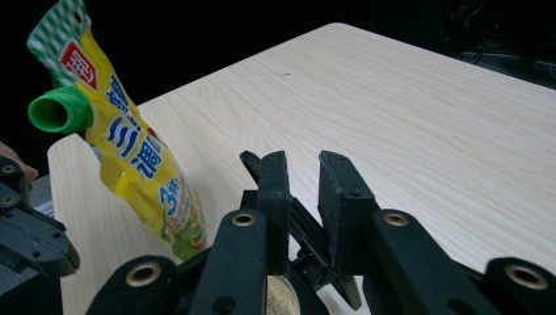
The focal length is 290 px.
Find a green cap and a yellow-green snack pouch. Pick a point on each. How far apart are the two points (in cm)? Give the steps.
Green cap: pixel (57, 110), depth ≈ 12.9 cm
Yellow-green snack pouch: pixel (140, 163), depth ≈ 18.6 cm
Difference in the image plane ≈ 2.7 cm
Depth difference = 18.6 - 12.9 = 5.7 cm
Straight-line distance = √(difference in the image plane² + depth difference²) = √(2.7² + 5.7²) = 6.3 cm
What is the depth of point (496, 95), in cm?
37.9
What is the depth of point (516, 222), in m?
0.253
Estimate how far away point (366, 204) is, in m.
0.075
